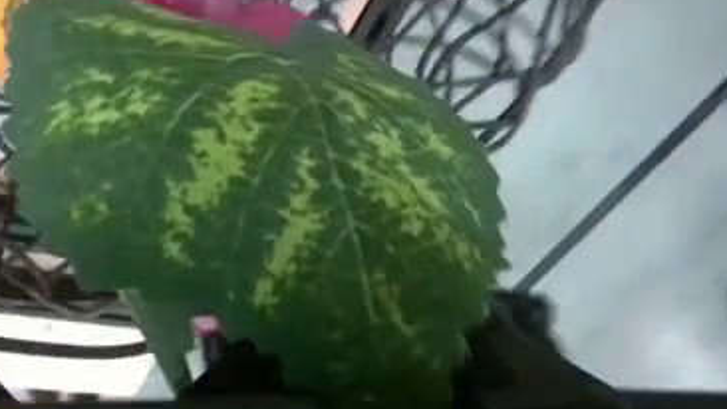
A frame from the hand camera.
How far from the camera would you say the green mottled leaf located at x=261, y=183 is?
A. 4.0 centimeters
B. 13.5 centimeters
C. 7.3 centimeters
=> C. 7.3 centimeters
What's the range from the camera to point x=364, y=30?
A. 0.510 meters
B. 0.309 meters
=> B. 0.309 meters
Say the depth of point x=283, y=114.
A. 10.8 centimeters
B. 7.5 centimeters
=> B. 7.5 centimeters
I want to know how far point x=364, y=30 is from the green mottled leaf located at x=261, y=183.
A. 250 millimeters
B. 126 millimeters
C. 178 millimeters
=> A. 250 millimeters
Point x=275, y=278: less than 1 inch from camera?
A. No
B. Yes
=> A. No
